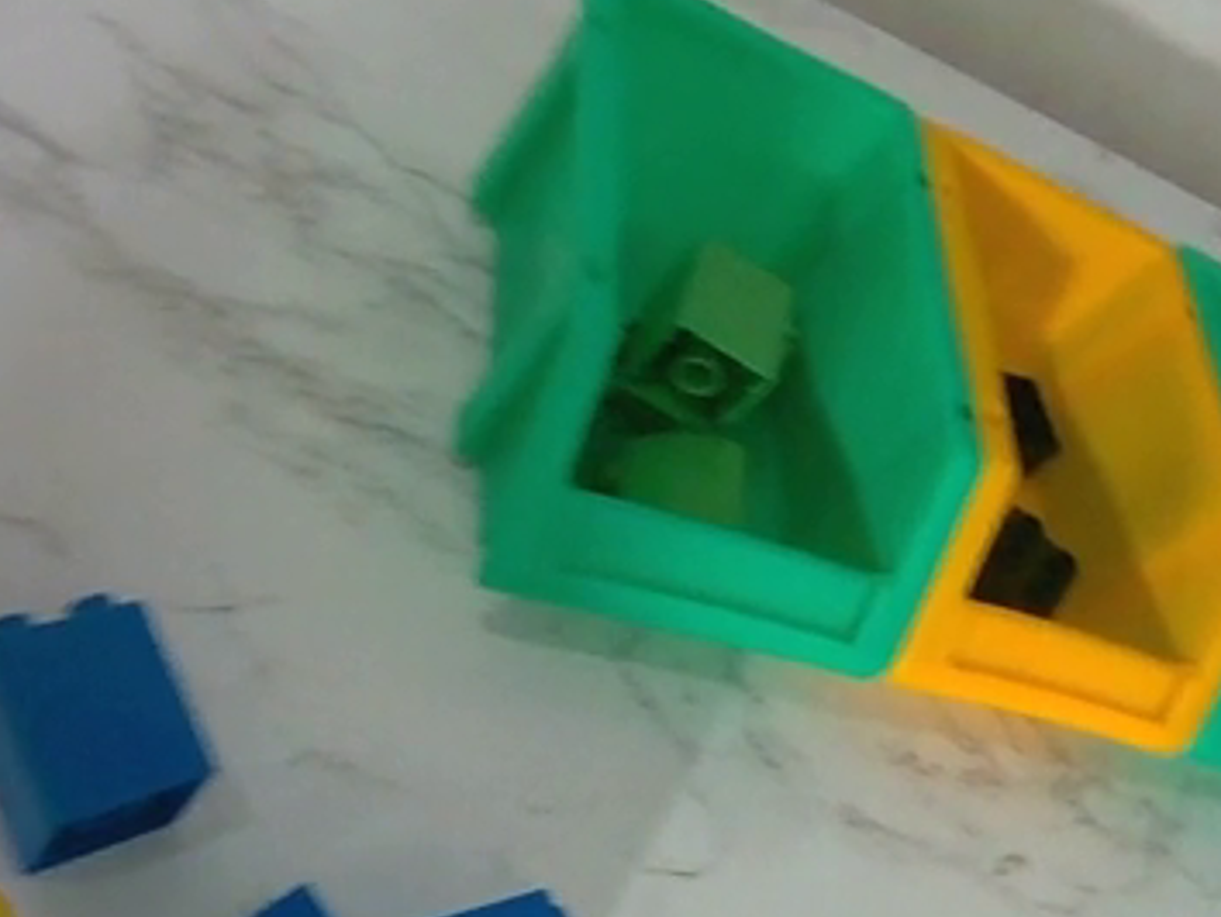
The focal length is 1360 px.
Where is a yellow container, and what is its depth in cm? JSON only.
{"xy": [1070, 301], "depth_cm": 49.5}
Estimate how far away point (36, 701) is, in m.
0.246
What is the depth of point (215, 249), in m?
0.354
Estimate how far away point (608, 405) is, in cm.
38.6
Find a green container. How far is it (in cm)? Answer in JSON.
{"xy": [681, 136], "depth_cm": 41.4}
